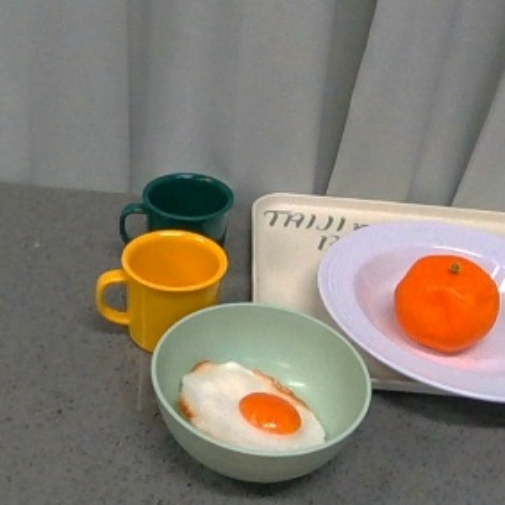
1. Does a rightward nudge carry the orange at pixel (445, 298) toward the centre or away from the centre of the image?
away from the centre
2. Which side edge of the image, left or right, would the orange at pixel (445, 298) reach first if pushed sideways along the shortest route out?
right
